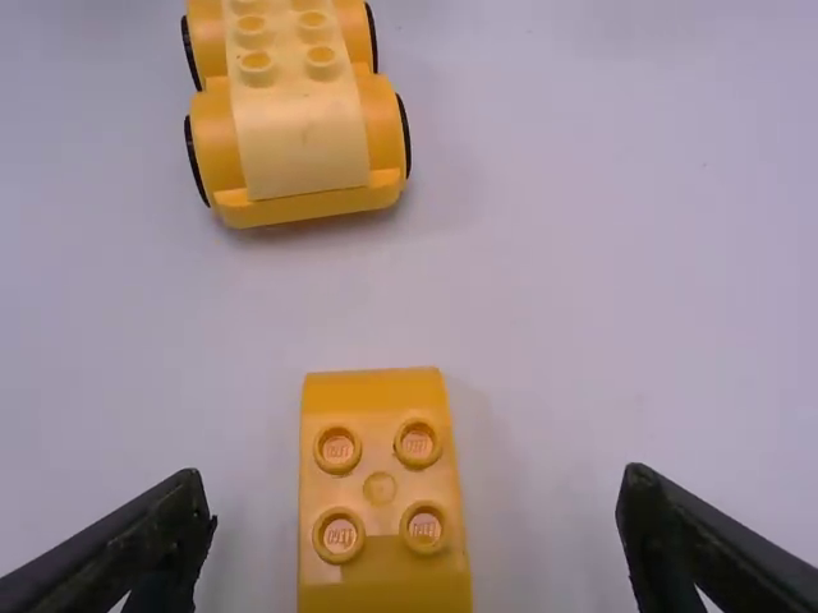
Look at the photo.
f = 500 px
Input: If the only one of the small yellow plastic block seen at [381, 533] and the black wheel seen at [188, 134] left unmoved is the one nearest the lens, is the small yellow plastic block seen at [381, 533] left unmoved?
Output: yes
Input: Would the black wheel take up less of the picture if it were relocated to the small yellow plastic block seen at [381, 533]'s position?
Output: no
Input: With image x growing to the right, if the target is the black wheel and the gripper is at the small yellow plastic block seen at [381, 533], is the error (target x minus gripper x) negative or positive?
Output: negative
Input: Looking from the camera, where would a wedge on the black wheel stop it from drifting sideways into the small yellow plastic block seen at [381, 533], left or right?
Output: right
